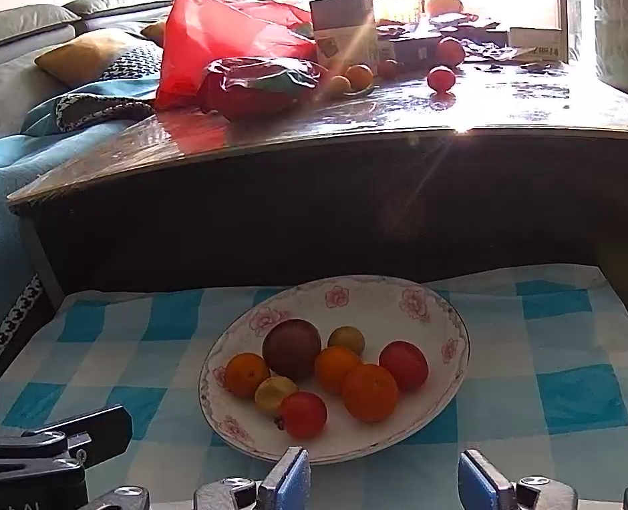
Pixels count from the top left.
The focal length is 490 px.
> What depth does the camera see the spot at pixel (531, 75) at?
Somewhere near 56.7 centimeters.
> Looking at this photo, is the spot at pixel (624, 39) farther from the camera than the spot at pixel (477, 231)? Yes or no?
Yes
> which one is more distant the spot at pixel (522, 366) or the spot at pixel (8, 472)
I think the spot at pixel (522, 366).
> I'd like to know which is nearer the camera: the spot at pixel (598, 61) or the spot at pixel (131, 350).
The spot at pixel (131, 350) is closer to the camera.
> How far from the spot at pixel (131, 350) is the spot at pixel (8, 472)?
Around 33.0 centimeters.
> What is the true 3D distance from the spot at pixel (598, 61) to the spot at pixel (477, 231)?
~253.9 centimeters
